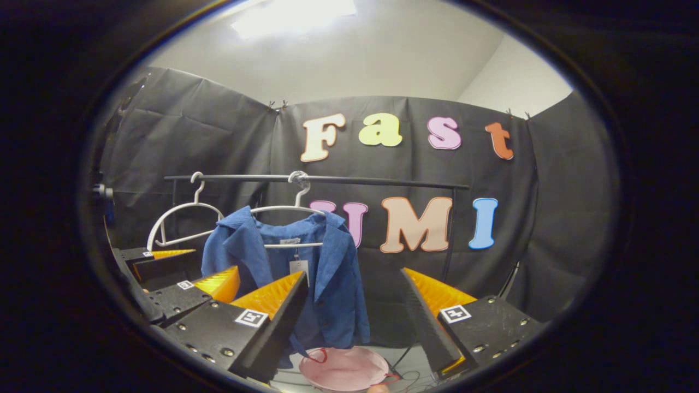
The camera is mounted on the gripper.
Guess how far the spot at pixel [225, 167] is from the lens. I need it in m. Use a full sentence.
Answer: The distance between the lens and the spot at pixel [225, 167] is 0.757 meters.
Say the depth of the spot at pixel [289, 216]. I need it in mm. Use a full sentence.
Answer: The estimated depth of the spot at pixel [289, 216] from the camera is 944 millimeters.
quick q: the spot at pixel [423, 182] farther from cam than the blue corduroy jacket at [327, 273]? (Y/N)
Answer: Y.
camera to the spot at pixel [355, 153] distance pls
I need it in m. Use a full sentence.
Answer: From where the picture was taken, the spot at pixel [355, 153] is about 0.920 meters away.
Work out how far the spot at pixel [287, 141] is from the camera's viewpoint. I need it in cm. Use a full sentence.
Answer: The distance between the lens and the spot at pixel [287, 141] is 108.7 centimeters.
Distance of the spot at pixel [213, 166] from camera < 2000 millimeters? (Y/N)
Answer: Y.
